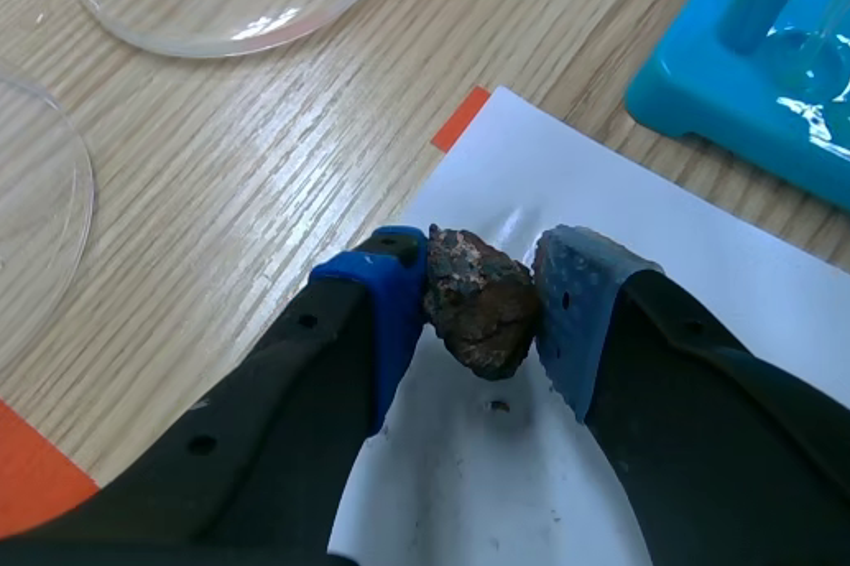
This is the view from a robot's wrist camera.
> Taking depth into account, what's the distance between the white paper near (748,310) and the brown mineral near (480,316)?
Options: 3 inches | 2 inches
2 inches
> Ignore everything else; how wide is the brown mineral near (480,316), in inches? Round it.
1 inch.
